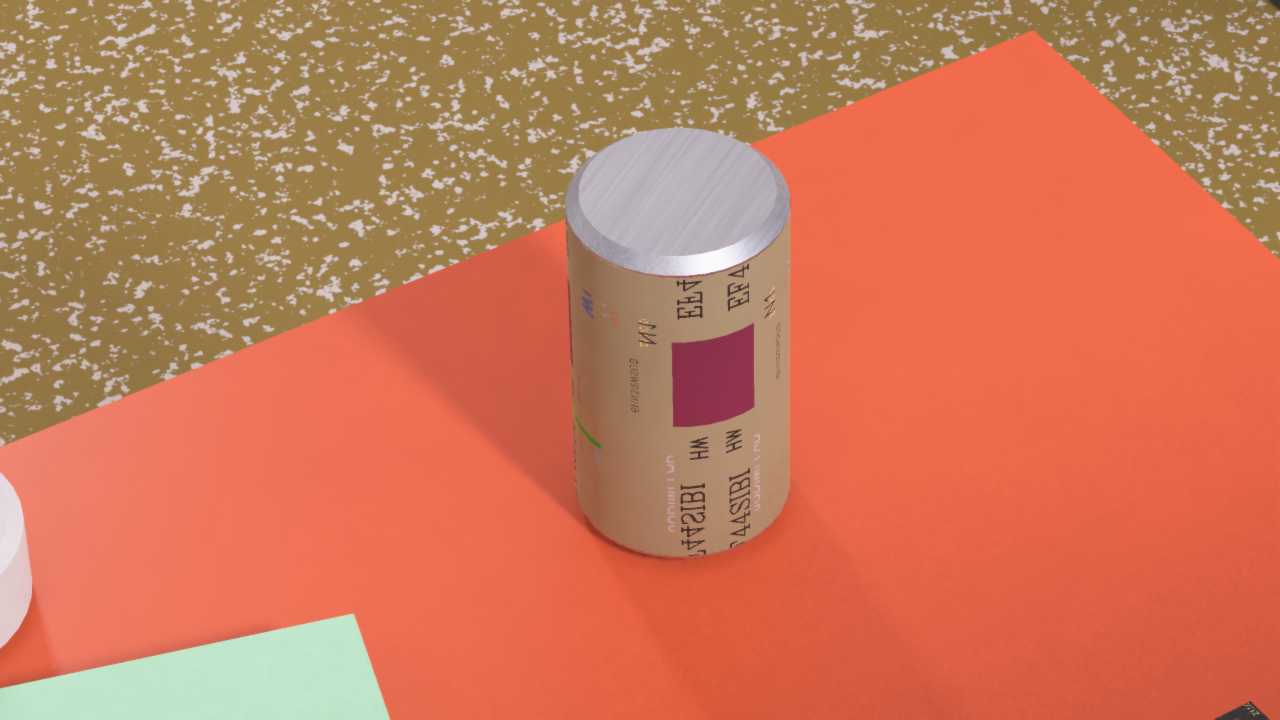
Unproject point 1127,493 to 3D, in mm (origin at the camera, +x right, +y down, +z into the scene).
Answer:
(150, 41, 1562)

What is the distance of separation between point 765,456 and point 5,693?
0.787 feet

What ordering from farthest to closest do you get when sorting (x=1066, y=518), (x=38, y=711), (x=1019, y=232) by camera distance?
(x=1019, y=232) > (x=1066, y=518) > (x=38, y=711)

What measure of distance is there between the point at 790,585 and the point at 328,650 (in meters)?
0.152

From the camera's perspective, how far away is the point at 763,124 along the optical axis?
2938 millimetres

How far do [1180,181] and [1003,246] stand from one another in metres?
0.068

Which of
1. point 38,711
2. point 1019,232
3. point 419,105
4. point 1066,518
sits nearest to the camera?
point 38,711

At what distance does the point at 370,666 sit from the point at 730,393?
13.5 cm

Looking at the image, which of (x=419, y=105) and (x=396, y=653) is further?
(x=419, y=105)

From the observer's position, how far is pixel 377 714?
144.7 centimetres

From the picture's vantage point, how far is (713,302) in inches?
57.91

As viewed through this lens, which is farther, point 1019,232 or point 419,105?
point 419,105

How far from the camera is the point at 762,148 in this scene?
168.7 cm

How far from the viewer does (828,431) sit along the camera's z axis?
1585 millimetres

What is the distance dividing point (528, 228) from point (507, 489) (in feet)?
4.301

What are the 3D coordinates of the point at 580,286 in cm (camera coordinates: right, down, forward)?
(-1.7, -2.2, 148.7)

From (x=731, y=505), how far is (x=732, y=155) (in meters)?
0.109

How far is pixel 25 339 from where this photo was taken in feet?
9.225

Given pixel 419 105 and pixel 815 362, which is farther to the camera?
pixel 419 105

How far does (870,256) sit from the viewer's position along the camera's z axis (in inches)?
64.80

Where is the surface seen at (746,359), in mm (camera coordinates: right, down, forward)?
(31, 0, 1492)

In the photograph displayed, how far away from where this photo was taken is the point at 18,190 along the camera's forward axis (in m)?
2.907

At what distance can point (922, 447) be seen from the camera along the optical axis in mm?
1579
